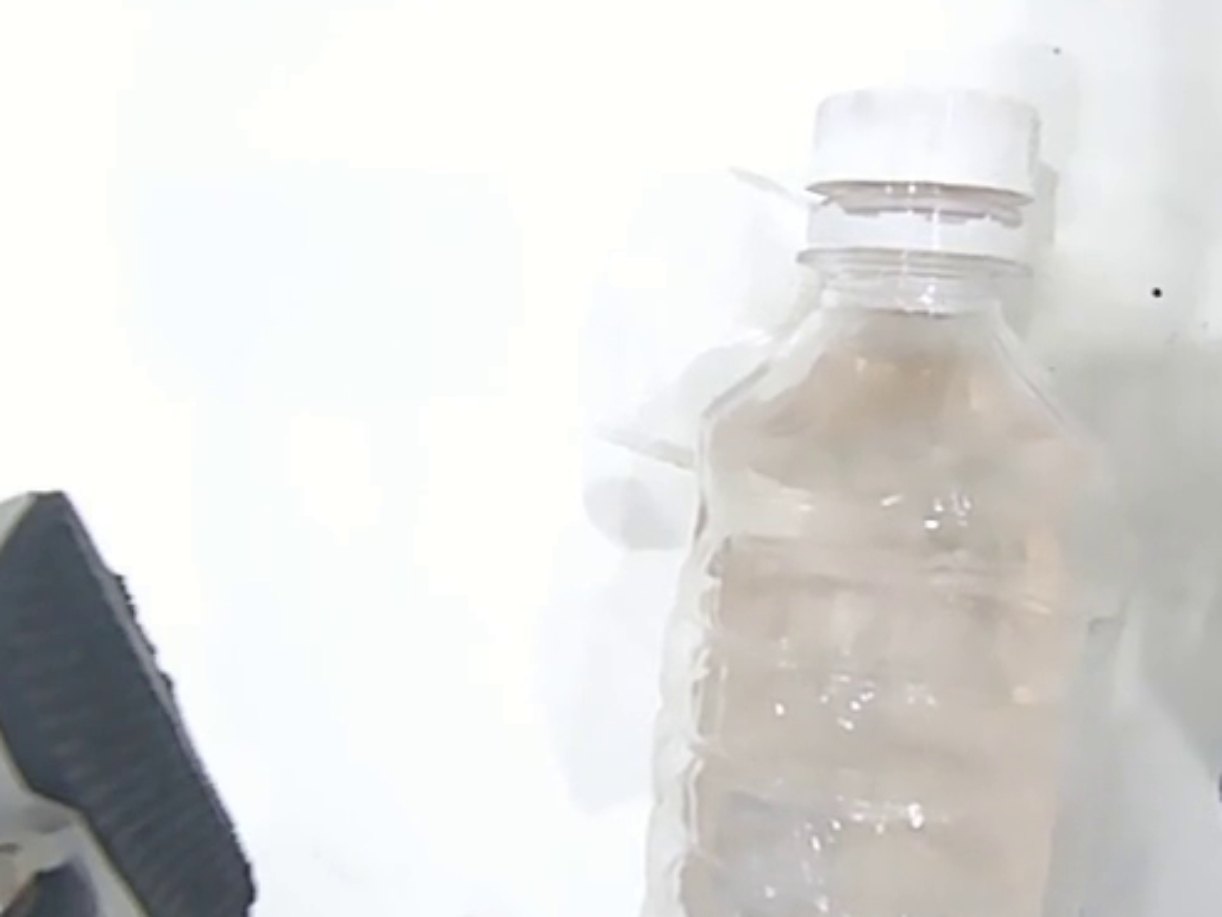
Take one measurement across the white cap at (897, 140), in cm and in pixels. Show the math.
Actual size ≈ 2.9 cm
Endpoints: (813, 136), (1036, 147)
Size in pixels = √((1036 − 813)² + (147 − 136)²) = 223 px
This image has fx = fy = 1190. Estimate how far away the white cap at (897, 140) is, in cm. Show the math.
Distance from the camera = focal length × actual size ÷ size in pixels = 1190 × 2.9 ÷ 223 = 15.5 cm
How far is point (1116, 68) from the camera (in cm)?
18.0
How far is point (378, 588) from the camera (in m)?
0.219
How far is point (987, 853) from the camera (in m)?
0.154
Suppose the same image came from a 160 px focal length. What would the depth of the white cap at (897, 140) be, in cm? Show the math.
Distance from the camera = focal length × actual size ÷ size in pixels = 160 × 2.9 ÷ 223 = 2.1 cm
